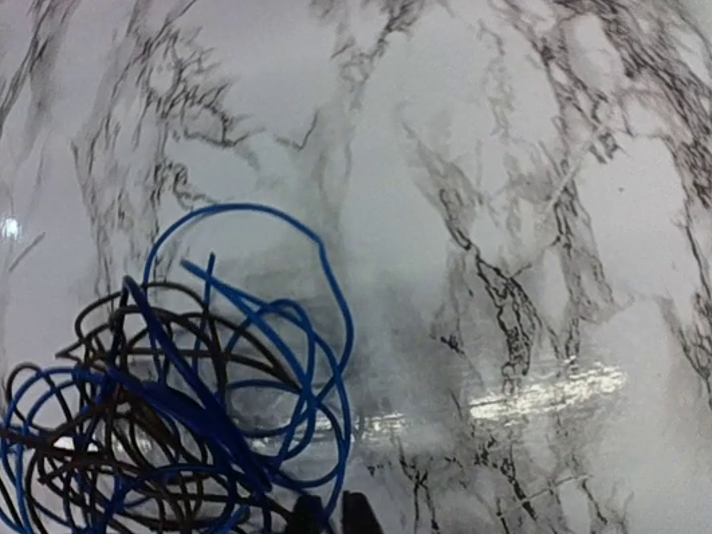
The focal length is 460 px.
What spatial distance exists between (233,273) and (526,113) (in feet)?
0.37

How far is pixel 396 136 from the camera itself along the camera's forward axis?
0.500 ft

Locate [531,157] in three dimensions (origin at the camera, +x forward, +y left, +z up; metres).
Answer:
(0.143, -0.058, 0.036)

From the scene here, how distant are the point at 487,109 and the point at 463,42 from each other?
0.03 metres

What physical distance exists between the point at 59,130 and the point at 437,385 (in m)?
0.20

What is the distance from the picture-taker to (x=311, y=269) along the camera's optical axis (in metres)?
0.15

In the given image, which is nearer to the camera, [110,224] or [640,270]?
[640,270]

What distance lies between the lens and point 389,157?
151 millimetres

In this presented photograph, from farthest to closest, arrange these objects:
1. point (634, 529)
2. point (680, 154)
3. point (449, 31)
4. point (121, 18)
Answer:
point (121, 18)
point (449, 31)
point (680, 154)
point (634, 529)

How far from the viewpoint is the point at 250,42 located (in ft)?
0.57

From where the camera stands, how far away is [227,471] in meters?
0.12

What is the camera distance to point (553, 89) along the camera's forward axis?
5.80 inches

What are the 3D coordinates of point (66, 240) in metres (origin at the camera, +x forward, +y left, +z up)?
(0.168, 0.121, 0.012)

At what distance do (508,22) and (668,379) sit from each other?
13.9cm

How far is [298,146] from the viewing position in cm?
15.8

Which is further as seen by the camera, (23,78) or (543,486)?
(23,78)

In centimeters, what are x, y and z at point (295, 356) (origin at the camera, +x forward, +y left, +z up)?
(13.9, 1.8, -2.7)

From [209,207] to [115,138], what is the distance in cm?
6.6

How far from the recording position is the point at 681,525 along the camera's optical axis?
105mm

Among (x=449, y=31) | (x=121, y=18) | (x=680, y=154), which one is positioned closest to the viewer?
(x=680, y=154)

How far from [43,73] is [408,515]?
0.28 m

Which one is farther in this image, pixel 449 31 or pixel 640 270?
pixel 449 31

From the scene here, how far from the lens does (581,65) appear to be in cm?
14.8
